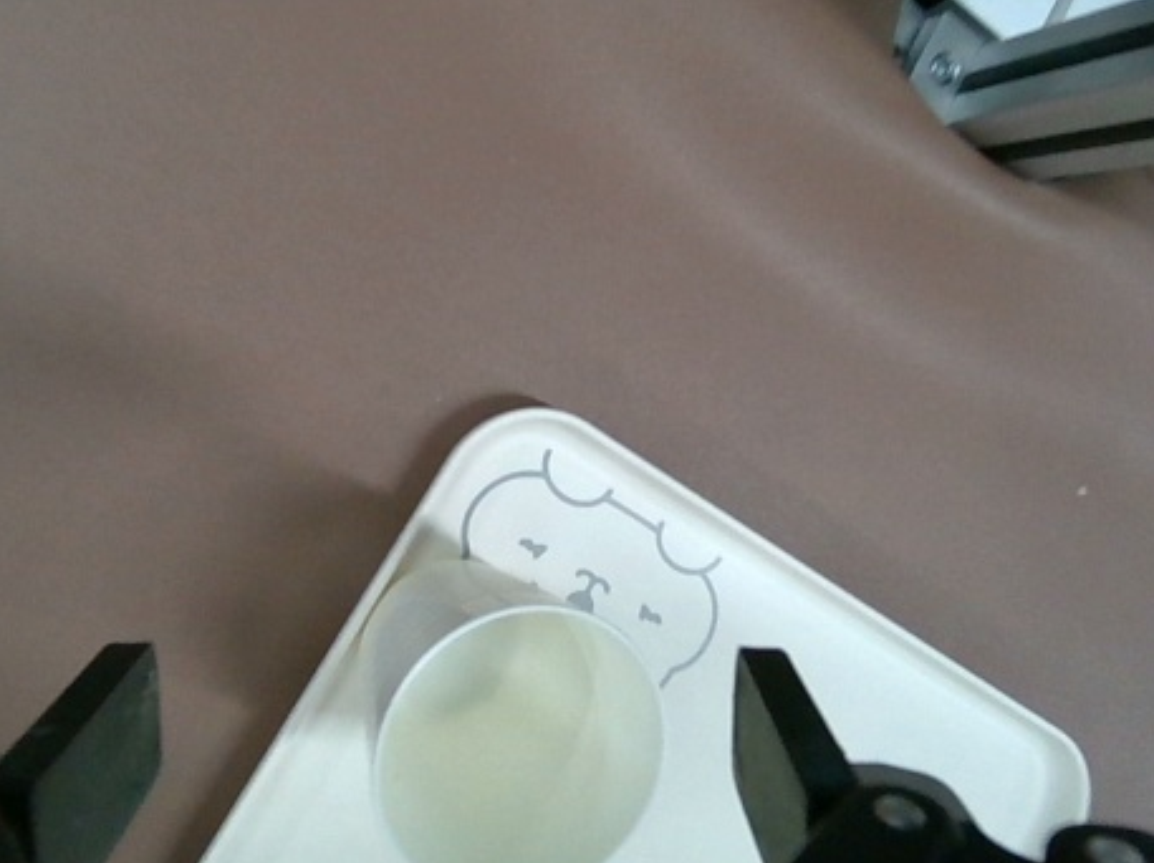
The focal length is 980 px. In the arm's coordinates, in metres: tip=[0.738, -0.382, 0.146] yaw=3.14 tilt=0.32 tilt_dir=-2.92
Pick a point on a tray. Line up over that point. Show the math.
Tray: pixel (541, 498)
Where the gripper would land: (327, 522)
Gap right in the image ≈ 0.070 m
Gap up in the image ≈ 0.003 m
Image right, in the arm's axes = (cos(yaw), sin(yaw)) = (cos(3.14), sin(3.14)) = (-1.000, 0.002)
Image up, in the arm's axes = (-sin(yaw), cos(yaw)) = (-0.002, -1.000)
Move = gap right × image right + gap up × image up = 0.070 × (-1.000, 0.002) + 0.003 × (-0.002, -1.000) = (-0.070, -0.003) m
New position = tip + move = (0.738, -0.382) + (-0.070, -0.003) = (0.668, -0.385) m
Length of the move = √((-0.070)² + (-0.003)²) = 0.070 m
Lined up before the move (within 0.02 m)? 0.070 ≥ 0.02, so no
